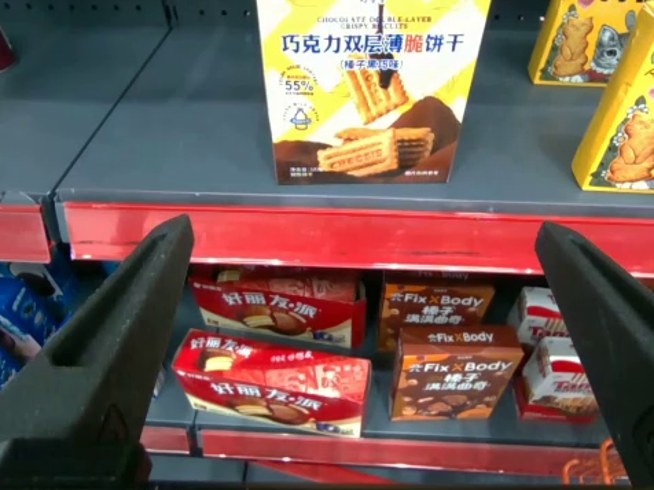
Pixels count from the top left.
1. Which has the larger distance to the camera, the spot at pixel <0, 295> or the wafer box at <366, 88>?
spot at pixel <0, 295>
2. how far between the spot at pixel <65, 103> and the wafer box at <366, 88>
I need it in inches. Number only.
11.3
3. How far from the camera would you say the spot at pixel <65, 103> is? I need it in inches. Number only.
15.5
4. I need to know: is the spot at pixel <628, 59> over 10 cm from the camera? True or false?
true
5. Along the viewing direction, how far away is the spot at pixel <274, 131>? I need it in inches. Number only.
10.9
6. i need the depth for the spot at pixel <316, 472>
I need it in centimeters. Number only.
64.6
